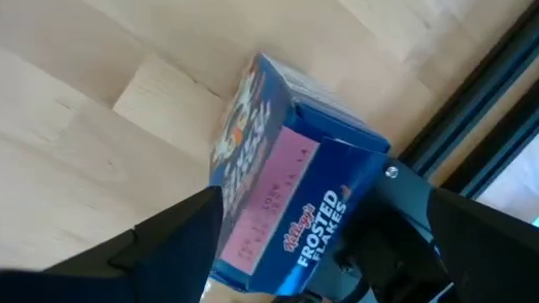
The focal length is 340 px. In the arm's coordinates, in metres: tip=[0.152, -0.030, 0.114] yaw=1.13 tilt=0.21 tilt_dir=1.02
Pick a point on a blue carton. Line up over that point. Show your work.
Blue carton: pixel (297, 162)
Spot straight below the gripper: (324, 192)
Offset right in the picture ≈ -0.010 m
Offset up in the picture ≈ 0.011 m
Picture right, in the arm's axes = (cos(yaw), sin(yaw)) = (cos(1.13), sin(1.13)) = (0.427, 0.904)
Picture up, in the arm's axes = (-sin(yaw), cos(yaw)) = (-0.904, 0.427)
Move = offset right · picture right + offset up · picture up = -0.010 · (0.427, 0.904) + 0.011 · (-0.904, 0.427) = (-0.014, -0.004) m
New position = tip + move = (0.152, -0.030) + (-0.014, -0.004) = (0.138, -0.034) m
Length of the move = √((-0.014)² + (-0.004)²) = 0.015 m
Lined up already (within 0.02 m)? 0.015 < 0.02, so yes
